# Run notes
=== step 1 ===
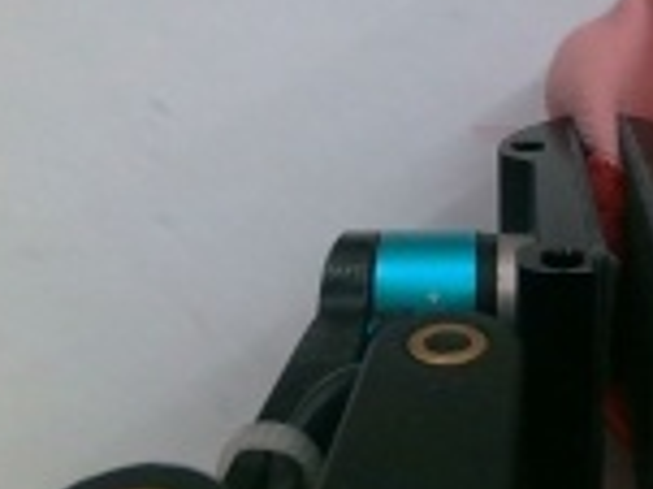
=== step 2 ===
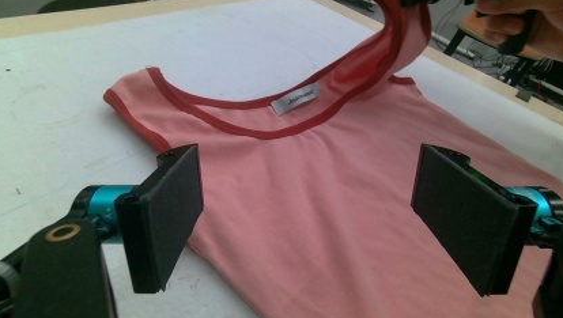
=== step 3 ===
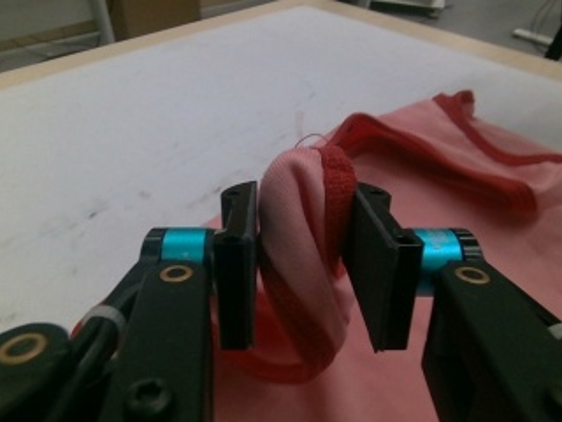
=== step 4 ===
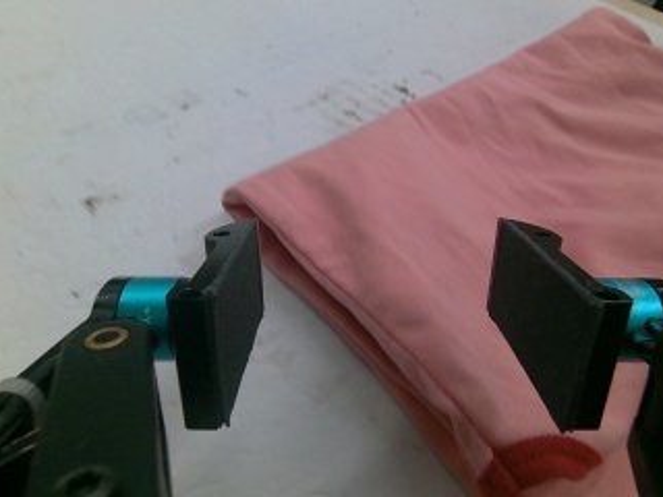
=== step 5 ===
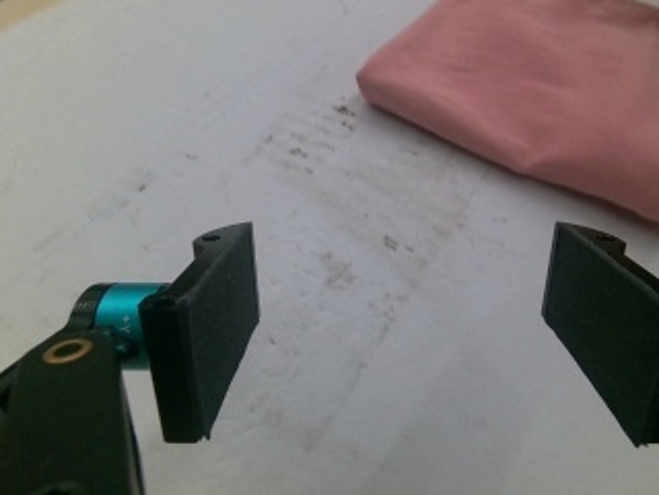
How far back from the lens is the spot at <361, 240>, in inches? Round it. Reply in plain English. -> 9 inches.
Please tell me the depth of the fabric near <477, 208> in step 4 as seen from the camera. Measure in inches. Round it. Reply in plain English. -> 8 inches from the camera.
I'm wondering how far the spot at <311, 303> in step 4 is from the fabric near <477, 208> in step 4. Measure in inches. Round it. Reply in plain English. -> About 4 inches, straight-line.
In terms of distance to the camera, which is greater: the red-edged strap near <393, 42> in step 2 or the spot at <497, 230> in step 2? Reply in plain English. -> The red-edged strap near <393, 42> in step 2 is the farther one.
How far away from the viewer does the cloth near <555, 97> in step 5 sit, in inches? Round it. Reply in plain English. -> Maybe 9 inches.
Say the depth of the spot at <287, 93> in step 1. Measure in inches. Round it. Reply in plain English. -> I'd estimate 5 inches.
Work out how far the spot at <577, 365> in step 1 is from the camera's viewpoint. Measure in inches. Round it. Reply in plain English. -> I'd say 3 inches.
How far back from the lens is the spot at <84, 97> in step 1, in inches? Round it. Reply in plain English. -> Somewhere near 6 inches.
